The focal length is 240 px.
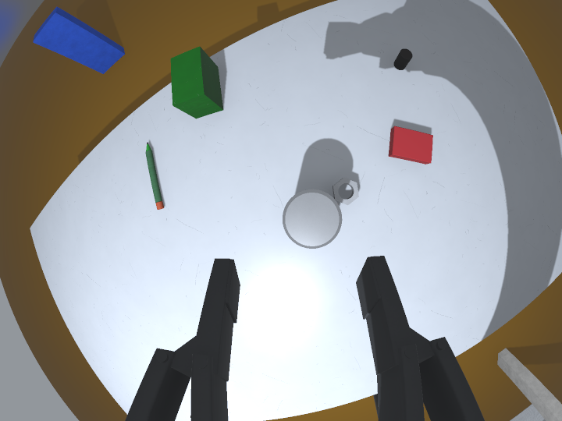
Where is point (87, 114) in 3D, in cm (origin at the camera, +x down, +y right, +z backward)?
(-66.4, -133.1, -121.8)

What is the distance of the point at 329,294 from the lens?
40.9cm

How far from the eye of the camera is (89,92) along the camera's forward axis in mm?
1209

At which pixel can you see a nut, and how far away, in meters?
[353,191], 0.370 meters

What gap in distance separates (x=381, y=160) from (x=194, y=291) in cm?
42.5

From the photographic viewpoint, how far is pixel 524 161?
325 millimetres

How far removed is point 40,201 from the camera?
1374 mm

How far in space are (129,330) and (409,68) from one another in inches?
33.84

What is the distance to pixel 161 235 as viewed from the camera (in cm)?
45.0

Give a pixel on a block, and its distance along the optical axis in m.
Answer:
(196, 83), 0.330 m

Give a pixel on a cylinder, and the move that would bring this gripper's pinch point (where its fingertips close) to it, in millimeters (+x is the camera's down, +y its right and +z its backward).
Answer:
[403, 59], offset (-284, 197, -208)

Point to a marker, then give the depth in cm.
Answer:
(154,178), 42.9 cm

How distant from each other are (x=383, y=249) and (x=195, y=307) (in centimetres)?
38.0

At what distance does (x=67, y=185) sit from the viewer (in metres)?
0.493

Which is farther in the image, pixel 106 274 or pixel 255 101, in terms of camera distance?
pixel 106 274

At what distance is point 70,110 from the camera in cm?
125.0

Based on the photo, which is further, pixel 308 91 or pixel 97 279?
pixel 97 279

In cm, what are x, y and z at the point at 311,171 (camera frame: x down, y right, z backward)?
(-6.5, 5.1, -39.7)

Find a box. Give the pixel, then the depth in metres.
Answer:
(410,145), 0.347 metres

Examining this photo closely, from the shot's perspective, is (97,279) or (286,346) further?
(97,279)

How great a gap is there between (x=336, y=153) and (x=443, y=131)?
0.209 meters

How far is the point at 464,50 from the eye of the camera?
32.7 cm

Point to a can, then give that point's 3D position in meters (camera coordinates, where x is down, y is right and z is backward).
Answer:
[312,218], at (0.010, 0.038, -0.294)
